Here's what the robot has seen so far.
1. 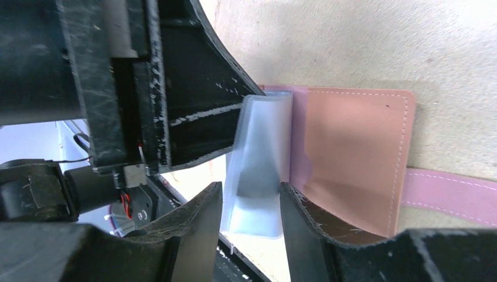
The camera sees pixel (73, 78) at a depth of 8 cm.
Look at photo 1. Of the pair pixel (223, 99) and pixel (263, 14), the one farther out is pixel (263, 14).
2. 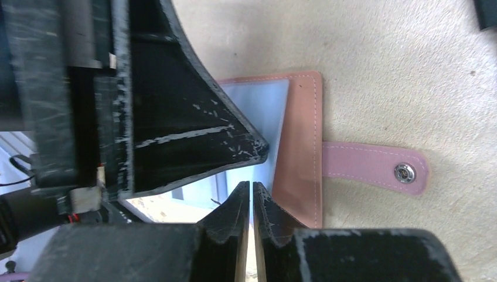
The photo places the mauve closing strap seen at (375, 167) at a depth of 14 cm.
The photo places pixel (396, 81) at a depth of 13 cm.
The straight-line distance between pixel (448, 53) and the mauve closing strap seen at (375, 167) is 6 cm.
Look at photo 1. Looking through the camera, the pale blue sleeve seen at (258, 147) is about 14 cm away.
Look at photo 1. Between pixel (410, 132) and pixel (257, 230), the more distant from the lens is pixel (257, 230).
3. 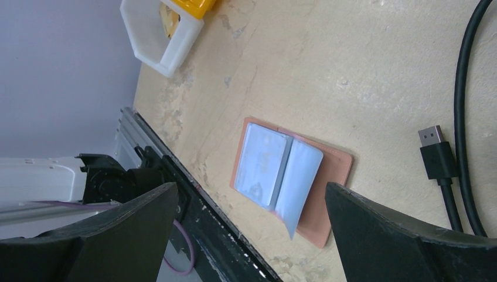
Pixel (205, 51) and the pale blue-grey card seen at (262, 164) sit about 23 cm from each other.
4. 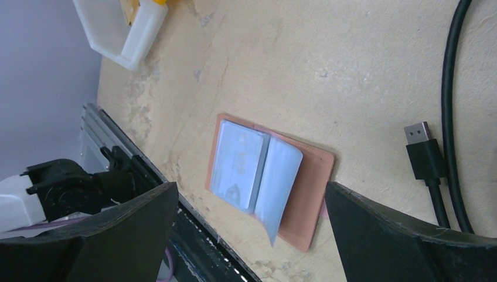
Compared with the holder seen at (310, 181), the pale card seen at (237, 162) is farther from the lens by 5 cm.
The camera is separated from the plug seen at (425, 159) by 18 cm.
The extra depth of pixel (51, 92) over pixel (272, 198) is 30 cm.
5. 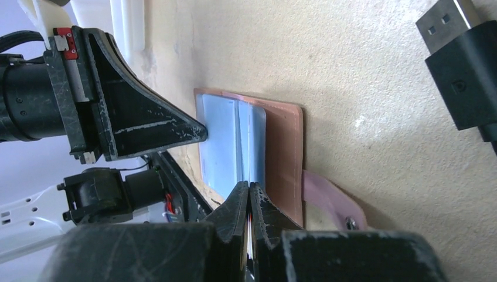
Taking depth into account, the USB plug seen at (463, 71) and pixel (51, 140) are 74 cm apart.
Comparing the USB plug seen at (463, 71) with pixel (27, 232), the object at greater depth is pixel (27, 232).
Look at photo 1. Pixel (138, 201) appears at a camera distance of 35 cm.
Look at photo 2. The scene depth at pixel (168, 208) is 25 cm.
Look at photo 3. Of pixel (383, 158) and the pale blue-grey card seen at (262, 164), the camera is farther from the pale blue-grey card seen at (262, 164).
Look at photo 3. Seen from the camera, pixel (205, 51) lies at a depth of 43 cm.
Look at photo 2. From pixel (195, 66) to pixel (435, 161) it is 12 cm.
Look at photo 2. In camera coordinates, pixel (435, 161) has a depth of 13 cm.
